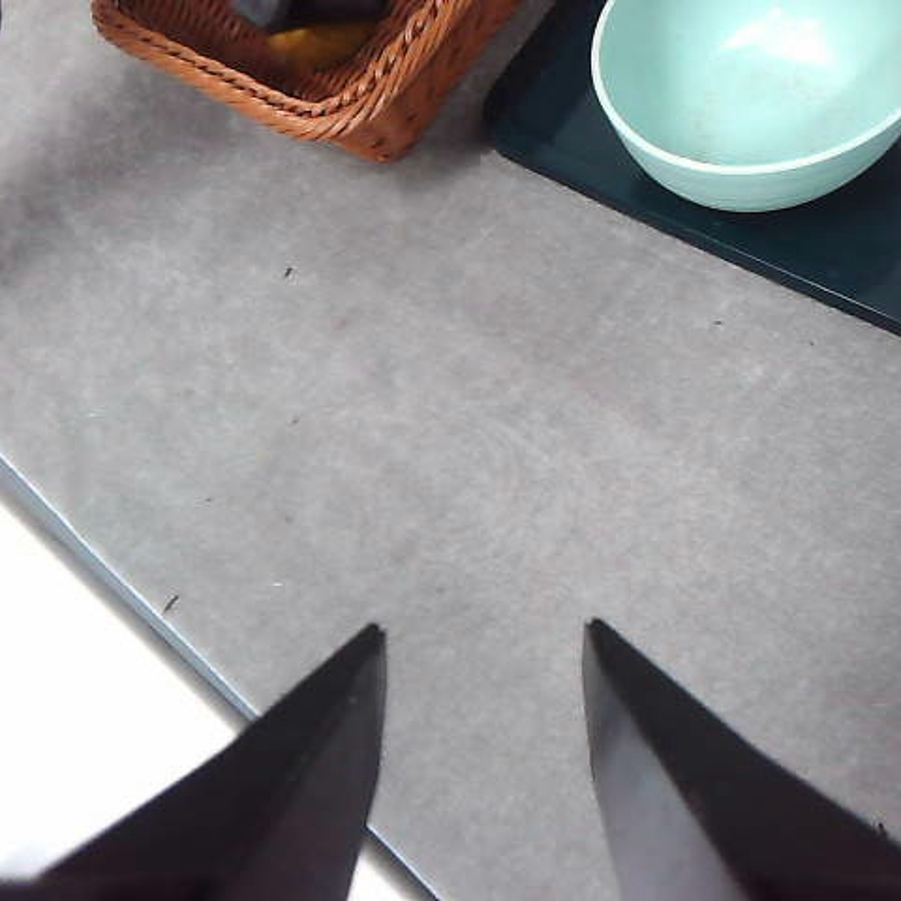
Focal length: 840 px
1. If the end effector wanted to touch the bowl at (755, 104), how should it shift along each of its own axes?
Shift 11.2cm to the right, 7.7cm up and 27.1cm forward.
2. The basket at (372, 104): how do the jaws need to move on all three axes to get there?
That's 4.2cm to the left, 7.7cm up and 25.4cm forward.
